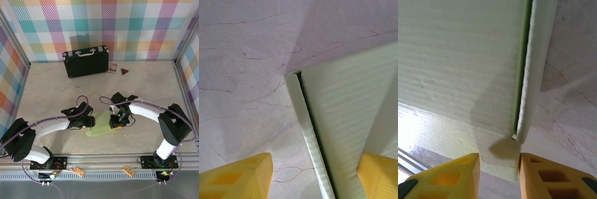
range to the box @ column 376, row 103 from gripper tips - 4.9 cm
